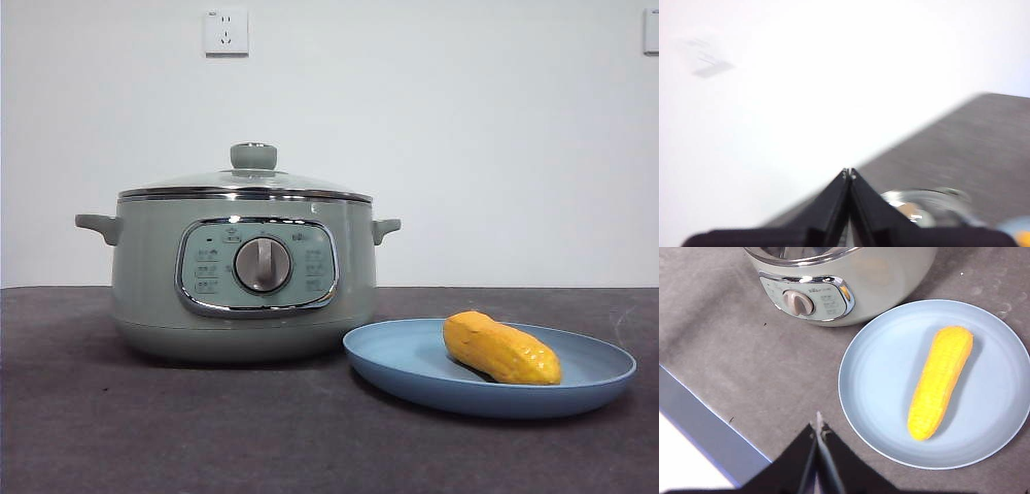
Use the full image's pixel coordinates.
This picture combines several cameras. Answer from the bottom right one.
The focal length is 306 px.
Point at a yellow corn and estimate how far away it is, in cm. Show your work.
Position in the image: (940, 380)
Endpoints: (918, 441), (958, 326)
Apparent size = sqrt((958 - 918)**2 + (441 - 326)**2) = 122 px
Physical size ~ 13.1 cm
Depth = focal length * physical size / apparent size = 306 * 13.1 / 122 = 32.9 cm
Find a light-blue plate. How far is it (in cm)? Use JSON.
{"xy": [881, 365], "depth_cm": 38.1}
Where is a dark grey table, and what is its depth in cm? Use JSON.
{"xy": [717, 331], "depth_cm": 50.7}
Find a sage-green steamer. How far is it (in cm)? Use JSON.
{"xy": [881, 269], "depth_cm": 33.0}
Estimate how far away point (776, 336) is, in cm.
46.3
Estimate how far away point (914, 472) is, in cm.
32.0
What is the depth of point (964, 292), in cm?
39.3
